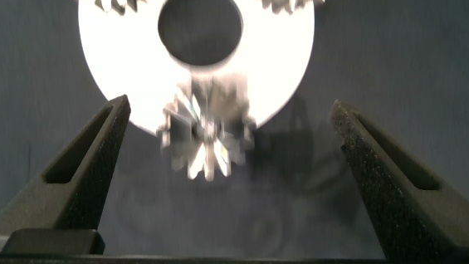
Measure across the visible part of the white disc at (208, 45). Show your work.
Actual size ≈ 13.5 cm
Edges: (85, 55), (312, 37)
Size in pixels = √((312 − 85)² + (55 − 37)²) = 228 px
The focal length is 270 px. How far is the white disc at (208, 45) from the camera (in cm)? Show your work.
Distance from the camera = focal length × actual size / size in pixels = 270 × 13.5 / 228 = 16.0 cm
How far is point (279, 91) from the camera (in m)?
0.169
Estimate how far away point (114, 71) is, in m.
0.156
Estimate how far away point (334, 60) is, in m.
0.175
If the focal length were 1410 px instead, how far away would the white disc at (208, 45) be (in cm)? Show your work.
Distance from the camera = focal length × actual size / size in pixels = 1410 × 13.5 / 228 = 83.5 cm
